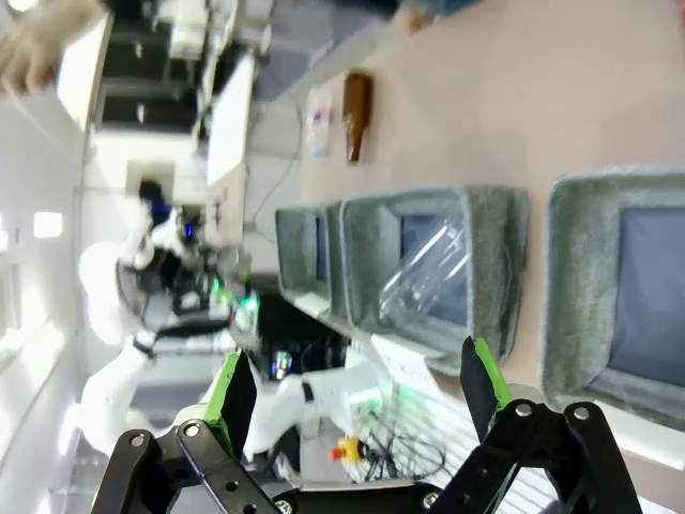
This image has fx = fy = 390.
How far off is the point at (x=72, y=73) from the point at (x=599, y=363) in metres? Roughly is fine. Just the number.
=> 5.8
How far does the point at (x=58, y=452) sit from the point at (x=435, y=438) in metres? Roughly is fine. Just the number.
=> 4.4
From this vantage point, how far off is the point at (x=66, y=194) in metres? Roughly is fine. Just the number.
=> 3.9
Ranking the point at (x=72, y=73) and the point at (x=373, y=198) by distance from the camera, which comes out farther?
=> point at (x=72, y=73)
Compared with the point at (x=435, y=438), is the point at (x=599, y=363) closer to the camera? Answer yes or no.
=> yes
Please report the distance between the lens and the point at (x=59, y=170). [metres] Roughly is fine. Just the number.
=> 3.6
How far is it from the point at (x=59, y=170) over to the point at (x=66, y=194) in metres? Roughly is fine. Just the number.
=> 0.4
